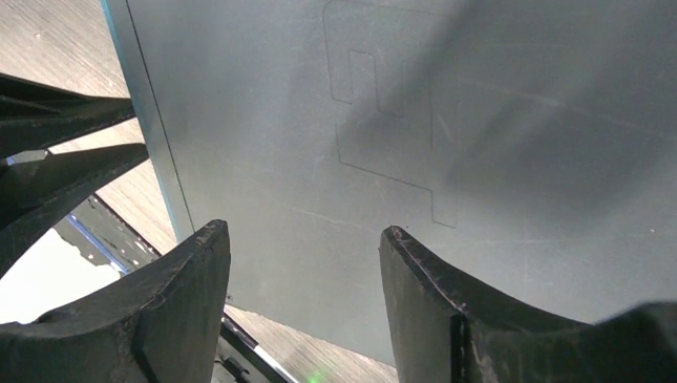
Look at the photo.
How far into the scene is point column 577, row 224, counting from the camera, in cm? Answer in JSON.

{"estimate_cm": 14.8}

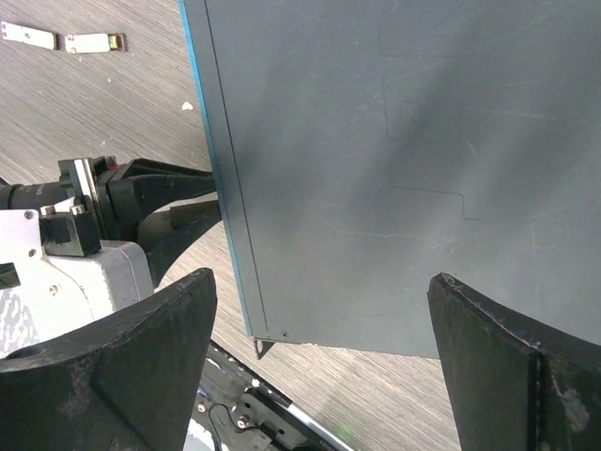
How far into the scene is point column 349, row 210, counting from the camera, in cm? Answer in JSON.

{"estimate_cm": 24.4}

